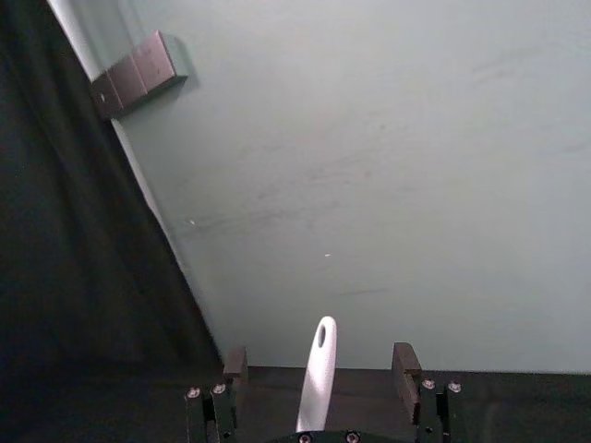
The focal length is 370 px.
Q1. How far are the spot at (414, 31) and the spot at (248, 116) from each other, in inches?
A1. Best guess: 12.9 inches.

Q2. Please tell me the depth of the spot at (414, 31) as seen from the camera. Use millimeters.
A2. About 542 millimeters.

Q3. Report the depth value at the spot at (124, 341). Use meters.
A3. 0.874 meters from the camera.

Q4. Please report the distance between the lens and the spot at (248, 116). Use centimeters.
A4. Roughly 71.3 centimeters from the viewpoint.

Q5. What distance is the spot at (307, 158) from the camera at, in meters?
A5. It's roughly 0.688 meters from the lens.

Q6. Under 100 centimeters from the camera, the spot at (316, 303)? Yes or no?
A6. yes

